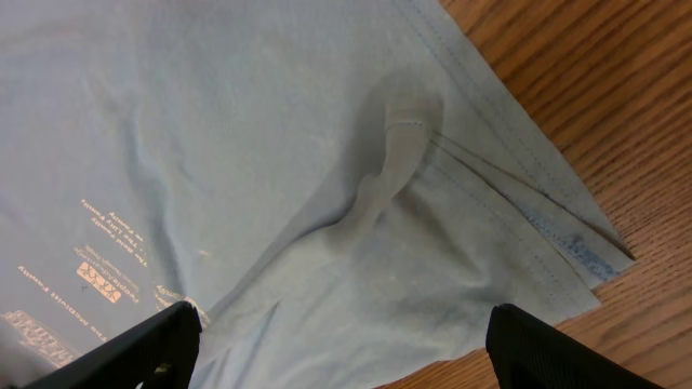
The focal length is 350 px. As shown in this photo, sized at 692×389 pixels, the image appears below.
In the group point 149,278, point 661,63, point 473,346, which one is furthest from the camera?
point 149,278

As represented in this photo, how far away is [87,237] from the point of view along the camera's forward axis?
0.27 meters

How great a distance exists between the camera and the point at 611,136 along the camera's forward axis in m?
0.15

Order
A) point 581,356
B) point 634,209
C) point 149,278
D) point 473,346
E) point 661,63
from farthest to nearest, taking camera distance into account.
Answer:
point 149,278, point 473,346, point 634,209, point 661,63, point 581,356

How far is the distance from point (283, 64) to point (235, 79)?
30 mm

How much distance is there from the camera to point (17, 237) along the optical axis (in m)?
0.29

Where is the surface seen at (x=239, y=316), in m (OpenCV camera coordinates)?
(-0.074, 0.089, 0.252)

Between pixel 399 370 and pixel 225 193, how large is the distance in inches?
6.27

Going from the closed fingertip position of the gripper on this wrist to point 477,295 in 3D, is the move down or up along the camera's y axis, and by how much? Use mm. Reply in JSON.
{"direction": "down", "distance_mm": 22}

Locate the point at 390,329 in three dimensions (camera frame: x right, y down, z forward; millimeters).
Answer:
(30, 85, 218)

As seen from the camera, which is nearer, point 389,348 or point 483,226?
point 483,226

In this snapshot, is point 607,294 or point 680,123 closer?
point 680,123

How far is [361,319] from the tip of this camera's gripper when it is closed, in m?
0.14

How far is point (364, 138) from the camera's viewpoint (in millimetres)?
180

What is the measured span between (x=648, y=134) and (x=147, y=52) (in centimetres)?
25.0

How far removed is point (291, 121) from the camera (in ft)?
0.62

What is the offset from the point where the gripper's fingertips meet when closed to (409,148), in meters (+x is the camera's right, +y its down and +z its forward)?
(0.033, -0.057, 0.079)

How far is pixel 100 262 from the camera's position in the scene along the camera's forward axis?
27.5 centimetres

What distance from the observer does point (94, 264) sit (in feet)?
0.91

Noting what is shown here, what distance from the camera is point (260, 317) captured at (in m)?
0.25

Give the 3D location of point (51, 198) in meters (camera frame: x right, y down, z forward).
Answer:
(-0.222, 0.004, 0.264)

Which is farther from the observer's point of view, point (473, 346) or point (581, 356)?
point (473, 346)

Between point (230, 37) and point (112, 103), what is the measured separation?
9.5 centimetres

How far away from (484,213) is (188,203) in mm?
180

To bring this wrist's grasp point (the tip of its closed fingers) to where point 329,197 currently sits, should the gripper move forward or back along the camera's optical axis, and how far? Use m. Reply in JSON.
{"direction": "forward", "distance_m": 0.103}

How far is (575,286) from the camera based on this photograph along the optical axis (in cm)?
16.5

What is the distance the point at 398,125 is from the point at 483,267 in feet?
0.29
